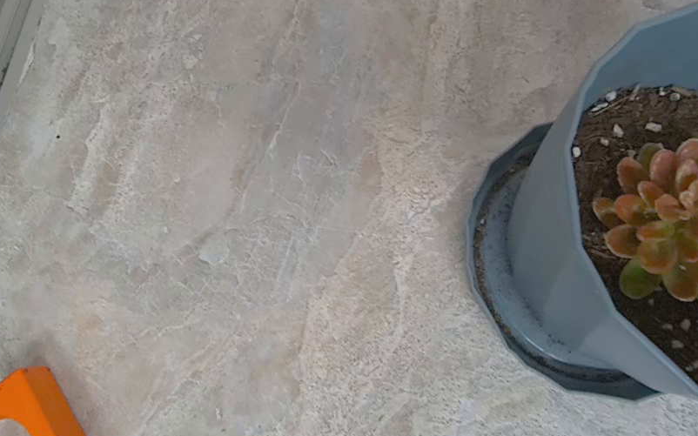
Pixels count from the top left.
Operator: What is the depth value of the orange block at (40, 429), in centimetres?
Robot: Estimated at 27.5 centimeters.
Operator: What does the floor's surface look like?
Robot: It has a mottled, stone-like texture with cracks and veins.
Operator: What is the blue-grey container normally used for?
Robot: Holding a potted plant
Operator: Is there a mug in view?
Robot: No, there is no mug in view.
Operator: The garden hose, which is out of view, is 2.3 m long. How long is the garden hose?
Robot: 2.3 m
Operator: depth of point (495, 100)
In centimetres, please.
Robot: I'd estimate 34.2 centimeters.
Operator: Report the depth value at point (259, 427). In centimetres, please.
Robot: 30.8 centimeters.
